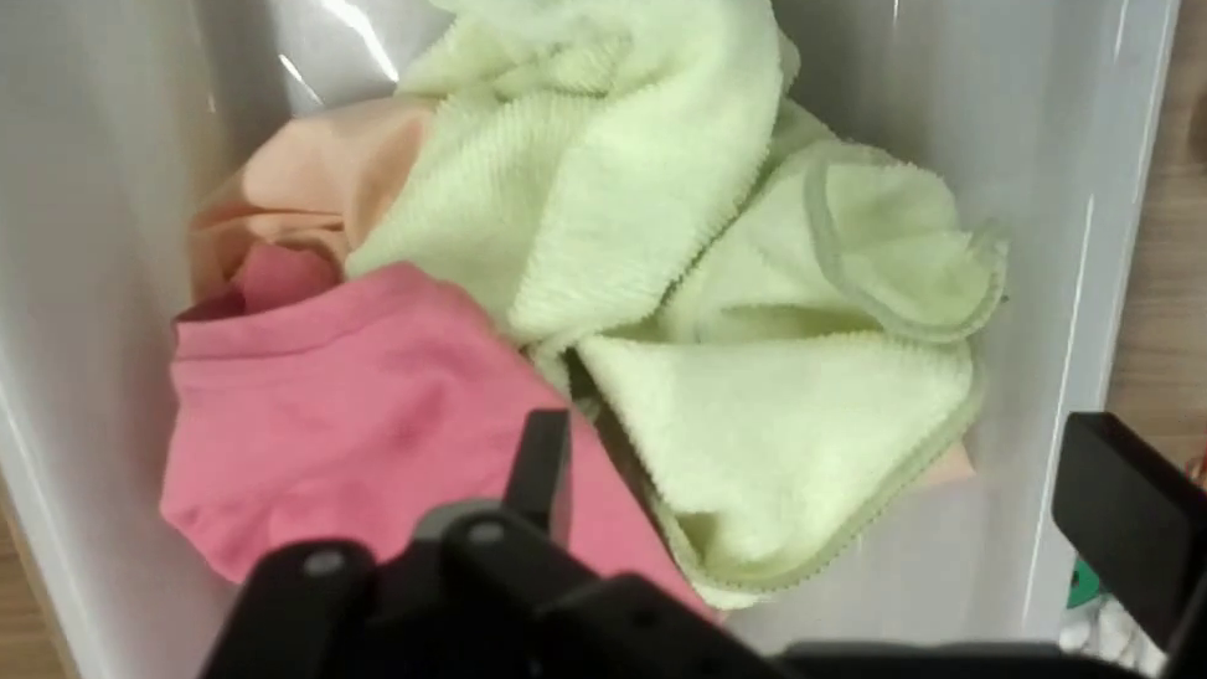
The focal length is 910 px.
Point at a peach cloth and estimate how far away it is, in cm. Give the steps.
Location: (309, 196)
Edges: (293, 121), (330, 260)
Apparent size = √((330 - 293)² + (260 - 121)²) = 144 px
Physical size ≈ 4.3 cm
Depth = focal length · physical size / apparent size = 910 · 4.3 / 144 = 27.2 cm
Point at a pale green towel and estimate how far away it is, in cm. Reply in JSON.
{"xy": [612, 53], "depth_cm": 22.5}
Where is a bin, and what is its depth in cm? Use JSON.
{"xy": [115, 10], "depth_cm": 24.3}
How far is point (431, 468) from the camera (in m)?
0.22
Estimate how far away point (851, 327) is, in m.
0.21
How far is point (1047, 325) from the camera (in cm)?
21.1
